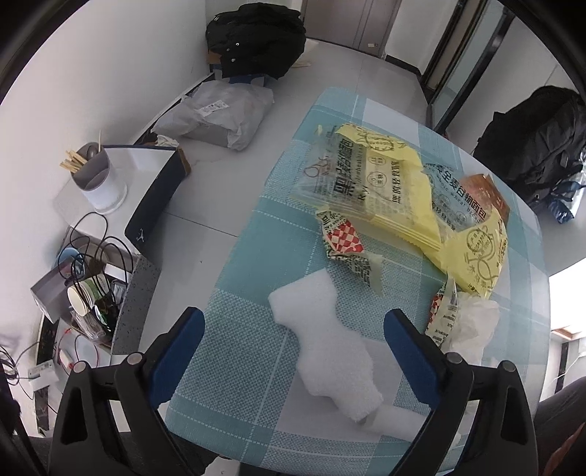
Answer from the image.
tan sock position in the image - Not in view.
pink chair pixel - Not visible.
the table at pixel (234,344) camera range - 12.2 cm.
range to the white foam roll at pixel (329,351) - 11.1 cm.
pixel (326,368) observed depth - 10.9 cm.
pixel (249,280) to the yellow wrappers at pixel (385,182) straight line - 11.0 cm.
